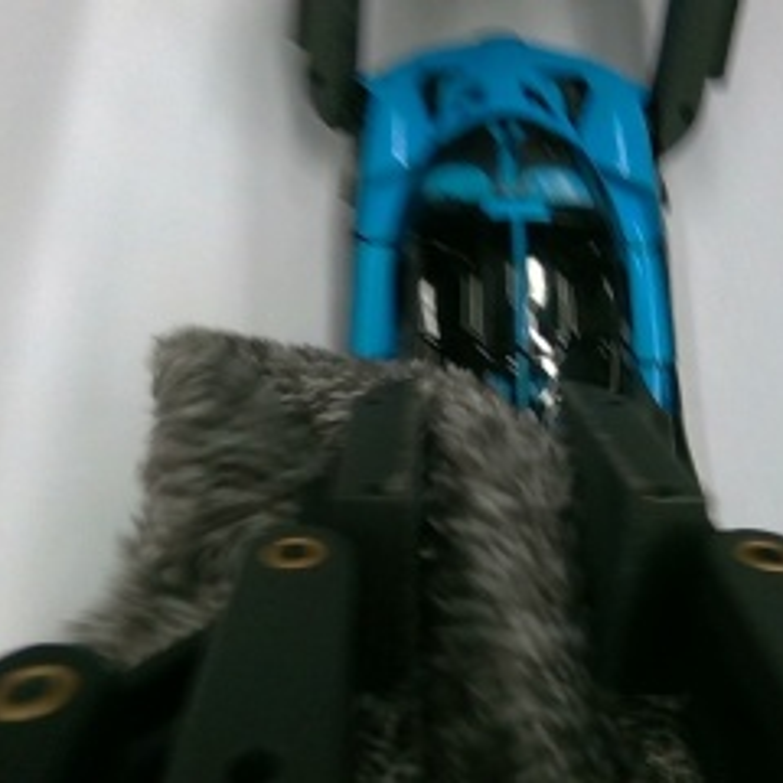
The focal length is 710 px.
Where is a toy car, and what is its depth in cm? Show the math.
Position in the image: (517, 210)
Opposite edges: (358, 216), (661, 229)
Apparent span = √((661 - 358)² + (229 - 216)²) = 303 px
Physical span ≈ 6.2 cm
Depth = focal length · physical span / apparent span = 710 · 6.2 / 303 = 14.5 cm
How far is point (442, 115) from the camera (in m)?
0.154
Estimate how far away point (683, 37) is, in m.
0.147
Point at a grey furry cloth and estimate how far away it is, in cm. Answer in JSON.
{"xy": [272, 442], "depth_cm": 10.0}
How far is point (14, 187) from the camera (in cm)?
17.4
